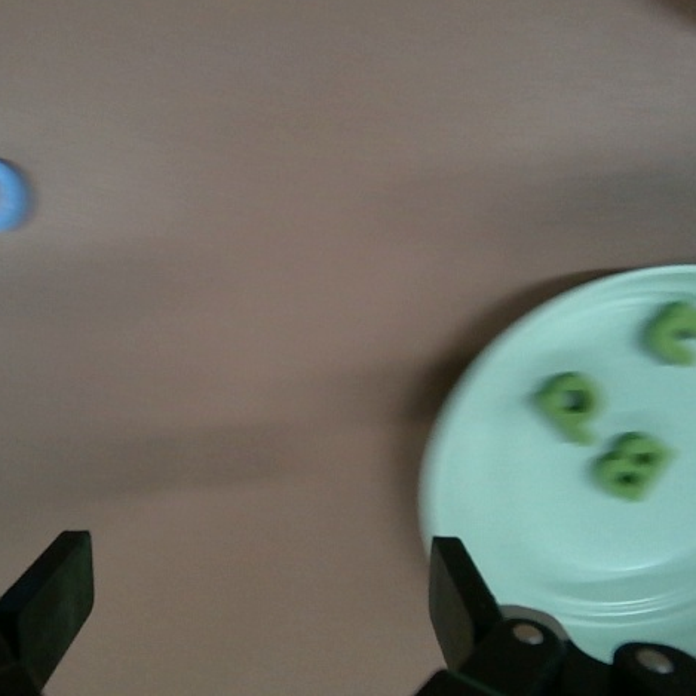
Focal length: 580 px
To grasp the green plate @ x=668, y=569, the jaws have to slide right.
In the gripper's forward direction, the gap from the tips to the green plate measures 110 millimetres.
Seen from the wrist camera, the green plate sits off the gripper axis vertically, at 57 millimetres down.
